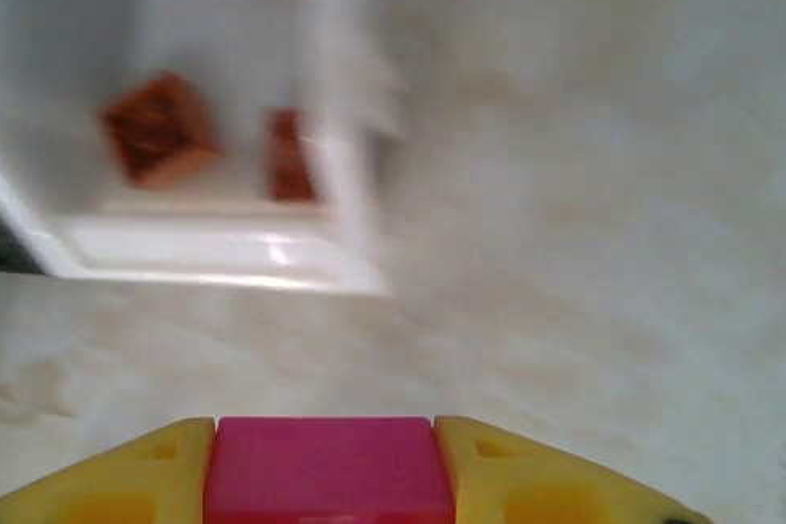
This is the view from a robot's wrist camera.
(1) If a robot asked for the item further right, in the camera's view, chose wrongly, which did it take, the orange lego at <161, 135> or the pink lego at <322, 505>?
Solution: The orange lego.
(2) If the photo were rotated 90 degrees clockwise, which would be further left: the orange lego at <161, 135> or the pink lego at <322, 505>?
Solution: The pink lego.
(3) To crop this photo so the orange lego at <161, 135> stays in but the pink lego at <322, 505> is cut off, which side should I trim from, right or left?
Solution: Right.
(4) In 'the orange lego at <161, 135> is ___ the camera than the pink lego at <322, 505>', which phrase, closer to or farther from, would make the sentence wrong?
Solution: Closer to.
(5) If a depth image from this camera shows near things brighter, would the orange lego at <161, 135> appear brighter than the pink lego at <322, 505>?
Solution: No.
